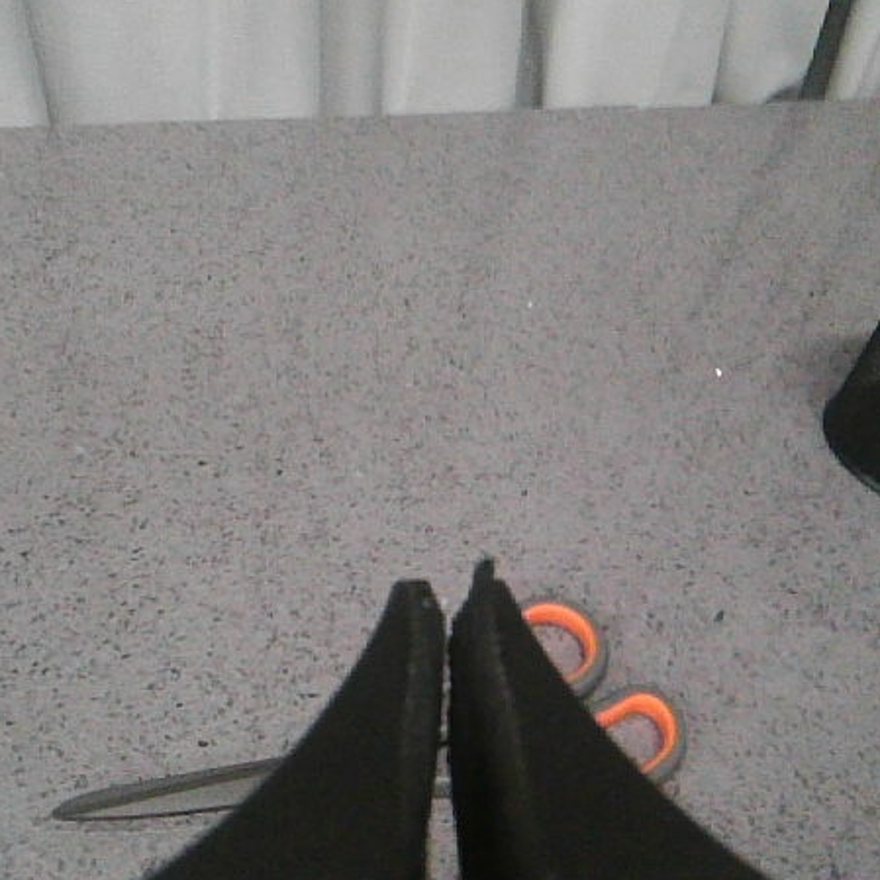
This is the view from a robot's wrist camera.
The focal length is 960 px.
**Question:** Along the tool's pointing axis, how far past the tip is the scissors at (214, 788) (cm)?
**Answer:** 13.9

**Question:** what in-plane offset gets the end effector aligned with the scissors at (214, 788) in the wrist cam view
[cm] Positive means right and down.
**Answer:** -7.1, 15.1

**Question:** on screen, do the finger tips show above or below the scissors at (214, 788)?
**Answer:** above

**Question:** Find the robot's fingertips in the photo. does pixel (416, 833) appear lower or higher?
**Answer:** lower

